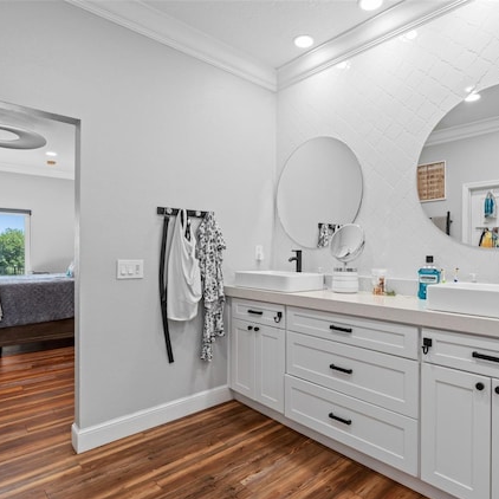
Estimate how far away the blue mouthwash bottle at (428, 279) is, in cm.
215.6
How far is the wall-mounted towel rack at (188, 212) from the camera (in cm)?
262.3
